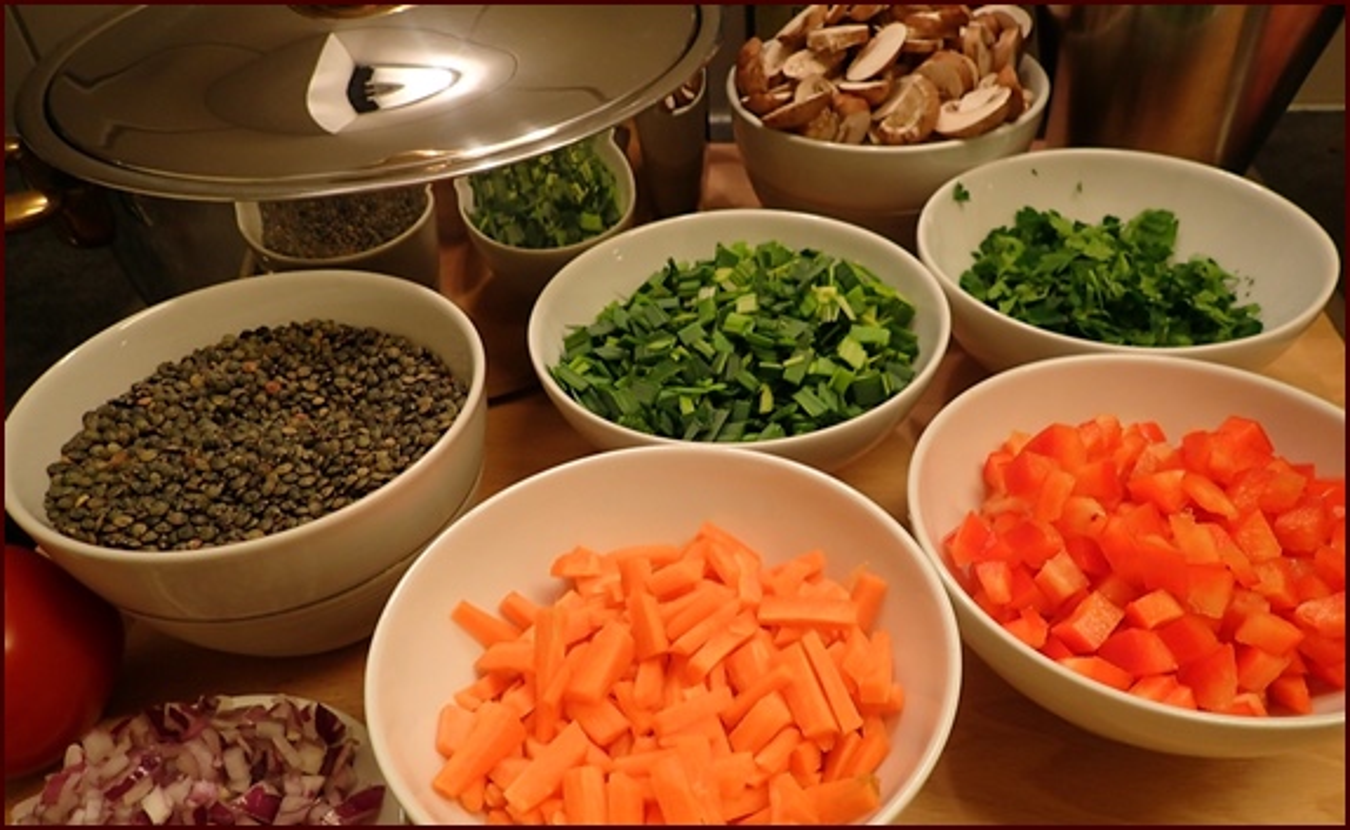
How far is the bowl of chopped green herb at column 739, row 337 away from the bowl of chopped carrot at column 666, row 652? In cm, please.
12.7
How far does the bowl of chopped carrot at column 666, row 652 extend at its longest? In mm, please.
155
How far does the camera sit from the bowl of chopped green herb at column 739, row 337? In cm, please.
48.6
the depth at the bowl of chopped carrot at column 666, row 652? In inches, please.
15.6
